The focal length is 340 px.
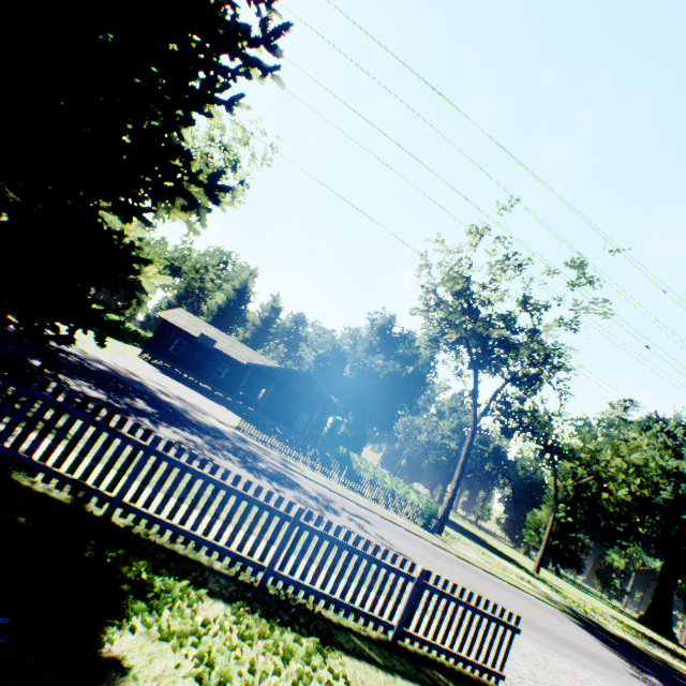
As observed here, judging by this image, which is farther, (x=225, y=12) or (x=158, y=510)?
(x=225, y=12)

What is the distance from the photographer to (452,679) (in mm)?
5785

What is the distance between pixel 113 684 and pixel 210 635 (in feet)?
4.07

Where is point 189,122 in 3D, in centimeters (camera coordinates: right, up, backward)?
(-200, 286, -446)

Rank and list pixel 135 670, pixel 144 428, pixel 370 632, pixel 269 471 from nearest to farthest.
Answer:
1. pixel 135 670
2. pixel 370 632
3. pixel 144 428
4. pixel 269 471

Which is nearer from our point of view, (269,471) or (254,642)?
(254,642)

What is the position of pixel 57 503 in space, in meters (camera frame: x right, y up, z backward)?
(-3.86, -2.16, -4.63)

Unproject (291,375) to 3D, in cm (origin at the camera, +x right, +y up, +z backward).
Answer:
(-497, -313, -3281)

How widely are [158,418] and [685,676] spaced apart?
1428 inches

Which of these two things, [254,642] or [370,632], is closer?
[254,642]

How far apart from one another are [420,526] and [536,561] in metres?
29.9

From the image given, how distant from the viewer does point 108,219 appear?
6863 millimetres

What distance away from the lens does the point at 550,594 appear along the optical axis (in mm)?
26609

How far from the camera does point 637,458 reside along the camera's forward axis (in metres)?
42.2

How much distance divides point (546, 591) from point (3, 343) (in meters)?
37.2

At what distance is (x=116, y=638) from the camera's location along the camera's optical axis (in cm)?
317

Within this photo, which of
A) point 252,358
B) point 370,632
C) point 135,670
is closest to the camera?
point 135,670

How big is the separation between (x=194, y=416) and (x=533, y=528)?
74.4 m

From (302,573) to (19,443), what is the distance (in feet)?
15.0

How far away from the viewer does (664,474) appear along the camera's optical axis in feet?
166

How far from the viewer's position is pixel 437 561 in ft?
49.5

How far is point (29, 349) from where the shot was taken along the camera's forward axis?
39.9 feet

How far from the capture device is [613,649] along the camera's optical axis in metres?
17.7
